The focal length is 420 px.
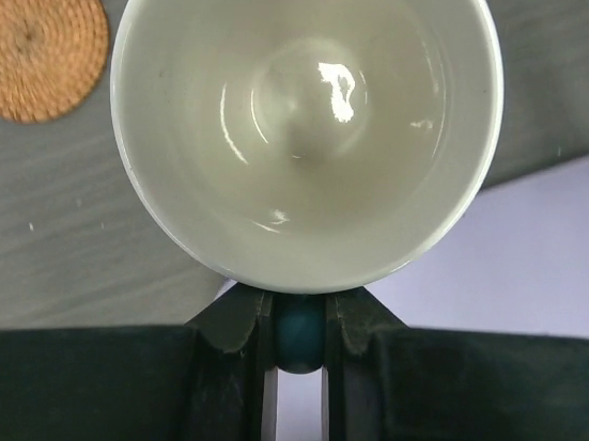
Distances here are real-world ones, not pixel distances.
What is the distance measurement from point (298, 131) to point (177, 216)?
0.049 metres

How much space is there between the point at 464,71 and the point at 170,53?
0.225ft

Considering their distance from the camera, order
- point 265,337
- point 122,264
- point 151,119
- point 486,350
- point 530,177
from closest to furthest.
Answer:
point 486,350
point 265,337
point 151,119
point 530,177
point 122,264

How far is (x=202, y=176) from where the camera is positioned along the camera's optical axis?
107 mm

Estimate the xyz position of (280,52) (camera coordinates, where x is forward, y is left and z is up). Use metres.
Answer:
(0.120, 0.004, 0.049)

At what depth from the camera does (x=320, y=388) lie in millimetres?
51

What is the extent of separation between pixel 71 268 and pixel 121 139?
231mm

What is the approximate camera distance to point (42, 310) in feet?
0.937

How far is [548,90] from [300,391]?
257 mm

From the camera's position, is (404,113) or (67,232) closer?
(404,113)

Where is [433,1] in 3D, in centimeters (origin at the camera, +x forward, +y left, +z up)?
(9.3, -3.2, 5.0)

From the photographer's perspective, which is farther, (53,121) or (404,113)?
(53,121)

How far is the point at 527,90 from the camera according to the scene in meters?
0.269

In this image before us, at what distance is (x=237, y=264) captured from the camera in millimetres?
96

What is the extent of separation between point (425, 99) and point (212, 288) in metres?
0.210

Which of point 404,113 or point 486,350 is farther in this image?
point 404,113

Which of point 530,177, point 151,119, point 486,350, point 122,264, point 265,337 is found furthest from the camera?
point 122,264

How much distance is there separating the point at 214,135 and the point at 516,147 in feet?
0.759

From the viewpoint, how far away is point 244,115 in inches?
4.80

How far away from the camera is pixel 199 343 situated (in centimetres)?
3.5

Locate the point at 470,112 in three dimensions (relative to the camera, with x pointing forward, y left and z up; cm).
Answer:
(9.5, -4.1, 2.5)

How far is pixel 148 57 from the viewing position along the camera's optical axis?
0.301 feet

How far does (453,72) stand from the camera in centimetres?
9.8
